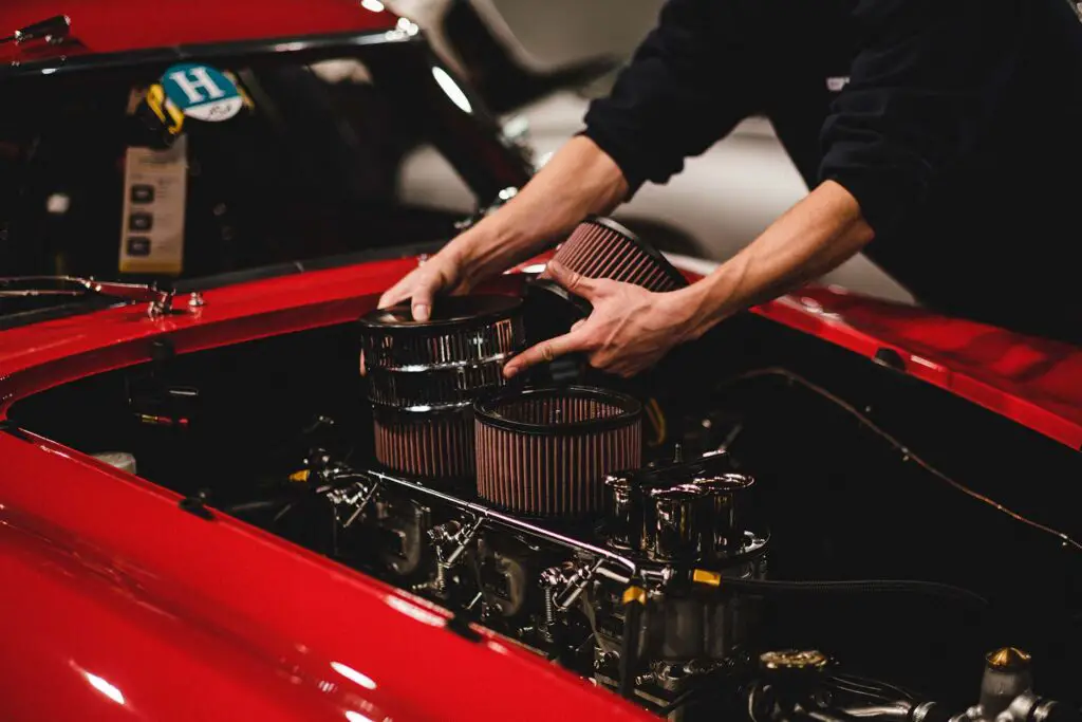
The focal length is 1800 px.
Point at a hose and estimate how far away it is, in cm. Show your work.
Position in the image: (852, 588)
Edge pixels: (709, 581), (988, 600)
Size in pixels = sqrt((988 - 709)^2 + (600 - 581)^2) = 280 px
Real size ≈ 28.7 cm
Depth = focal length * real size / size in pixels = 1800 * 28.7 / 280 = 184.5 cm
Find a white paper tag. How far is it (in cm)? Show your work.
Position in the image: (154, 210)
Edge pixels: (148, 273), (161, 150)
Size in pixels = sqrt((161 - 148)^2 + (273 - 150)^2) = 124 px
Real size ≈ 17.6 cm
Depth = focal length * real size / size in pixels = 1800 * 17.6 / 124 = 255.5 cm
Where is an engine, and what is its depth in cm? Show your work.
Position in the image: (545, 506)
Edge pixels: (367, 380), (744, 649)
Size in pixels = sqrt((744 - 367)^2 + (649 - 380)^2) = 463 px
Real size ≈ 51.2 cm
Depth = focal length * real size / size in pixels = 1800 * 51.2 / 463 = 199.0 cm
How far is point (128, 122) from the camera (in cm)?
258.7
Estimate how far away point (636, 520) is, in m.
1.91
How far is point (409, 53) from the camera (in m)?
2.95
